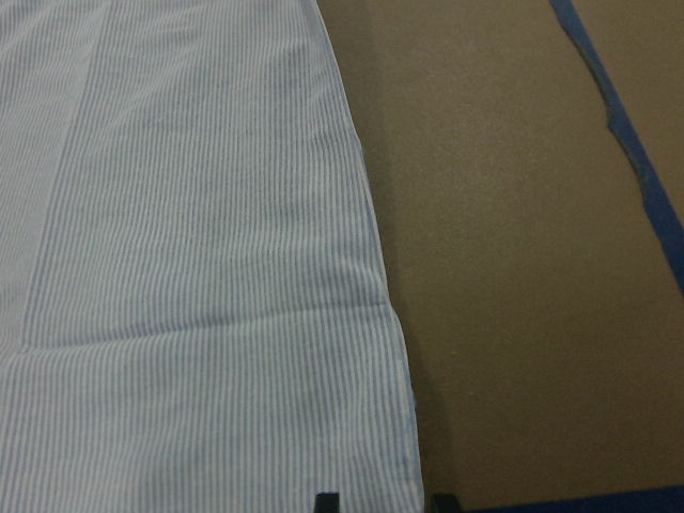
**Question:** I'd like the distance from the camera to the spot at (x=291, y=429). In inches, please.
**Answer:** 6.9 in

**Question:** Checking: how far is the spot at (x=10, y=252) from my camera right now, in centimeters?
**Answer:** 23.7 cm

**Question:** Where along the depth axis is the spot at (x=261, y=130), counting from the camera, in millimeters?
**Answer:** 242 mm

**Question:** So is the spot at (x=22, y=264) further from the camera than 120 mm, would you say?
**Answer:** yes

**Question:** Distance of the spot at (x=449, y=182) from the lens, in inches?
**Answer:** 8.4 in

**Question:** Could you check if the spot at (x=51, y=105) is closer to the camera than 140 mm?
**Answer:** no

